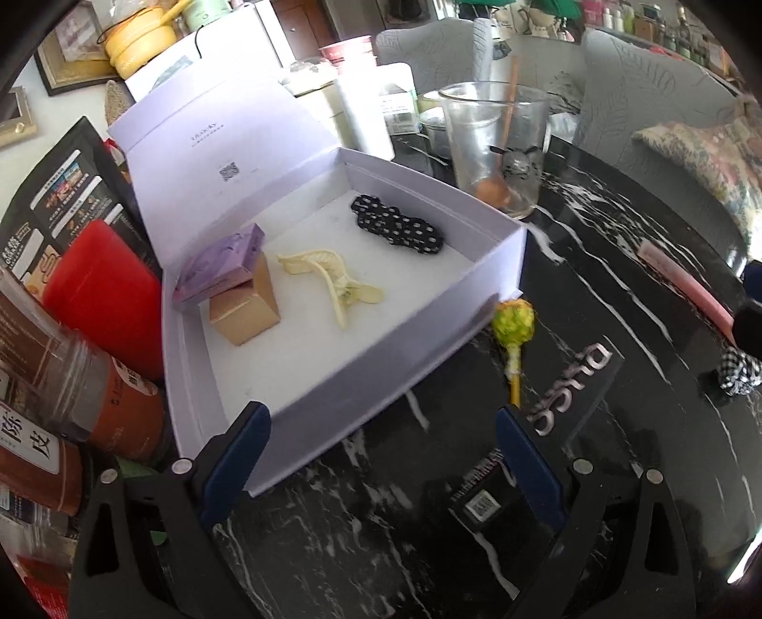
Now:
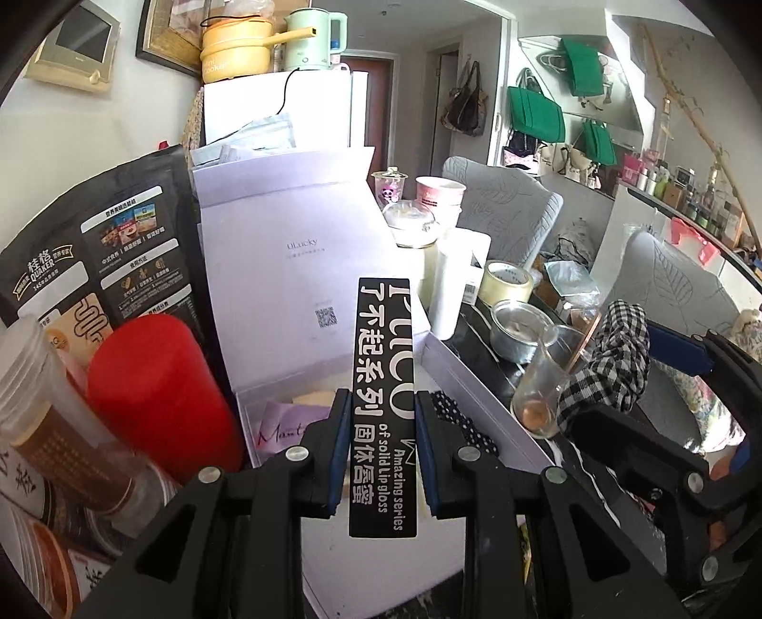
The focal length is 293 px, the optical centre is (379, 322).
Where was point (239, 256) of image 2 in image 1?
[156, 165]
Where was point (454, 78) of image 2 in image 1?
out of view
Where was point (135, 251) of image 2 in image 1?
[72, 200]
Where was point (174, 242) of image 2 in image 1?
[98, 178]
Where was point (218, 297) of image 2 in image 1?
[143, 202]
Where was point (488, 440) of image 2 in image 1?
[420, 222]
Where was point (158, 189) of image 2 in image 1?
[77, 152]
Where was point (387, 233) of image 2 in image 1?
[282, 90]
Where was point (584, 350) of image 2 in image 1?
[520, 103]
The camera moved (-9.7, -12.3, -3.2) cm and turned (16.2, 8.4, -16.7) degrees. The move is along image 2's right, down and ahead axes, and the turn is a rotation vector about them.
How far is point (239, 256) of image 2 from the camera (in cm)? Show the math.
Same point in image 1: (156, 165)
Lens distortion: too large to triangulate
Depth ≈ 28.6 cm
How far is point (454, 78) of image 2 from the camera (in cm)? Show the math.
Same point in image 1: out of view, so can't triangulate
Depth ≈ 201.7 cm
